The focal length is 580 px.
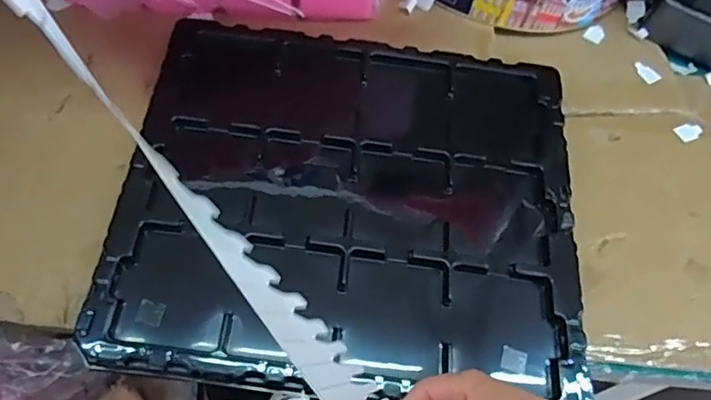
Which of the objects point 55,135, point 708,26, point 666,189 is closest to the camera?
point 55,135

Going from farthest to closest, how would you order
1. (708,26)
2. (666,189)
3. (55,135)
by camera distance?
(708,26), (666,189), (55,135)

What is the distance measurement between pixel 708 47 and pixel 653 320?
1.082 feet

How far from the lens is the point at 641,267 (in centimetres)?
51.3

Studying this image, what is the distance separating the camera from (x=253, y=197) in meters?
0.476

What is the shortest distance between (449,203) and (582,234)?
0.402 feet

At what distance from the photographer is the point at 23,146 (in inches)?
19.16

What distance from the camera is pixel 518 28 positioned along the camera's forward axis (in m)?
0.630

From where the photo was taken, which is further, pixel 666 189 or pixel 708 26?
pixel 708 26

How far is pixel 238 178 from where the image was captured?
483 millimetres

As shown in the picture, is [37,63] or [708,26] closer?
[37,63]

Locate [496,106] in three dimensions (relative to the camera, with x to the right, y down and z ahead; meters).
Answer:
(0.129, -0.085, 0.557)

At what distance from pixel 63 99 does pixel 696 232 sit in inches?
22.77

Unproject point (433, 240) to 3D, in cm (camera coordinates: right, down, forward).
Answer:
(6.2, 3.4, 47.7)

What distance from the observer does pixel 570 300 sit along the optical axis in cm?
45.8

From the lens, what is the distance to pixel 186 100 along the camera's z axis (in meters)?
0.524

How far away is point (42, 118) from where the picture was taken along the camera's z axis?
50.3 centimetres

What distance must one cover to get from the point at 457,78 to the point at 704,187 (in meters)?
0.248

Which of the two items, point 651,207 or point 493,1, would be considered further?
point 493,1

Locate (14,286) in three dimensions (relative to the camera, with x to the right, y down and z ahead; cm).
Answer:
(-26.1, 6.7, 42.4)

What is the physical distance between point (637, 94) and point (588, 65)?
0.056 metres

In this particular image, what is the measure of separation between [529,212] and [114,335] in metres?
0.345

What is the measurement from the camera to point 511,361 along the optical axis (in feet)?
1.424
